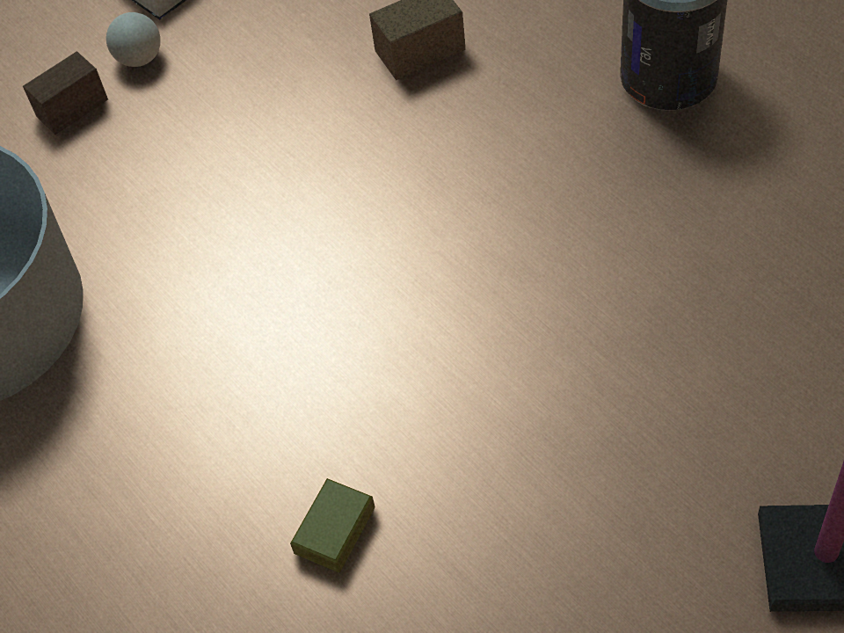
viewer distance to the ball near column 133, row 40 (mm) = 1126
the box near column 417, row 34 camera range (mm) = 1099
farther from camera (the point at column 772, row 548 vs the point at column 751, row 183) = point at column 751, row 183
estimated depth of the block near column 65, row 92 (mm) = 1105
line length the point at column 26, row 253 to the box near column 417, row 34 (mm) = 336
